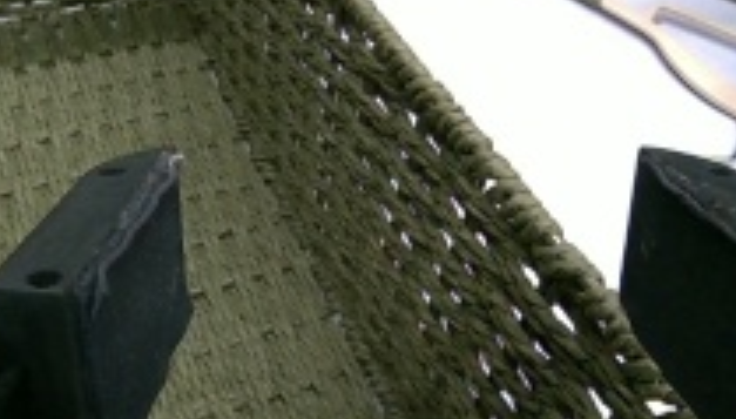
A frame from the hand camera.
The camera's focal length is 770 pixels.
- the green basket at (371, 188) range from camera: 0.224 m
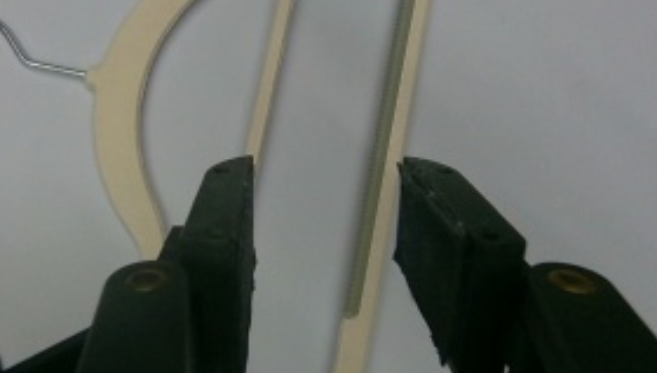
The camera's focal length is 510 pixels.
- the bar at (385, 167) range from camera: 0.220 m
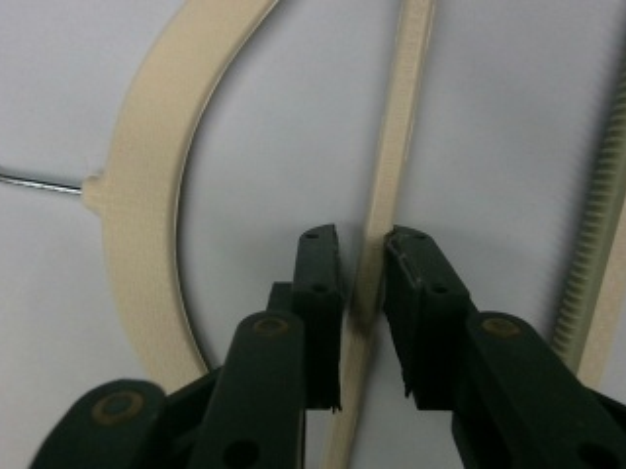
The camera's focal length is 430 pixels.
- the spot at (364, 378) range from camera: 0.113 m
